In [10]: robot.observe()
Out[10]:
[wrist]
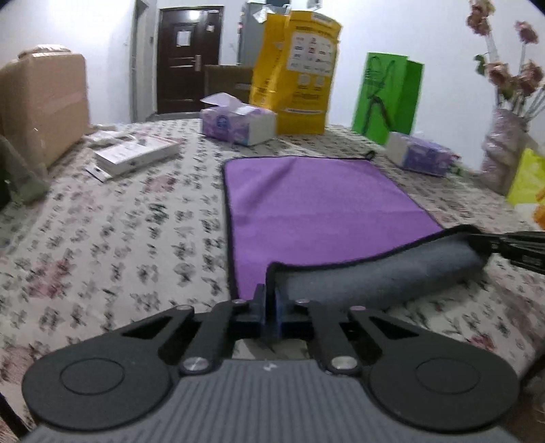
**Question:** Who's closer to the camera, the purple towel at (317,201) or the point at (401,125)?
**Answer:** The purple towel at (317,201)

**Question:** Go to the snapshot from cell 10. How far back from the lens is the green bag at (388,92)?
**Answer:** 0.558 meters

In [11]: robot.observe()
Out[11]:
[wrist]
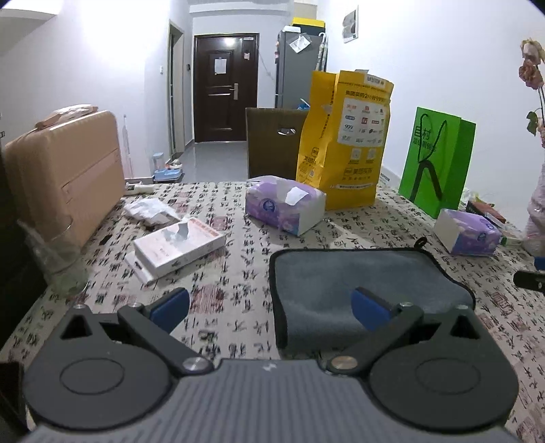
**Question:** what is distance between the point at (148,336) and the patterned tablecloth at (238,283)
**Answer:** 0.284 meters

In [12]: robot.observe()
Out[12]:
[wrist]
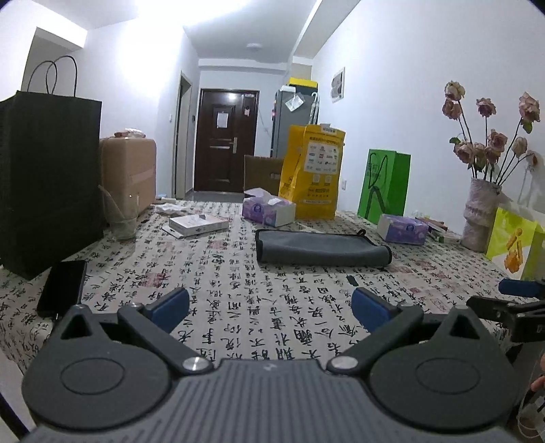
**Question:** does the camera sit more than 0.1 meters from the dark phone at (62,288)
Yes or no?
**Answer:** Yes

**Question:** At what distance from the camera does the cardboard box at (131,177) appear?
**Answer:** 0.575 meters

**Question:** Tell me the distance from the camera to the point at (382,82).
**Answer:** 1.464 meters

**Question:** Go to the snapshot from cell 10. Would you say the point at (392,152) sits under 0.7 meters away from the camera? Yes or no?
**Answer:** Yes

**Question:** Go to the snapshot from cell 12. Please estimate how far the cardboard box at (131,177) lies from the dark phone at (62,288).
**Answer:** 0.371 meters

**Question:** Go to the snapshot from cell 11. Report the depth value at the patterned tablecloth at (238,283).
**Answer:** 0.348 meters

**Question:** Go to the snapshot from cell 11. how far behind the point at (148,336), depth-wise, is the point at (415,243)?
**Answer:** 0.383 meters

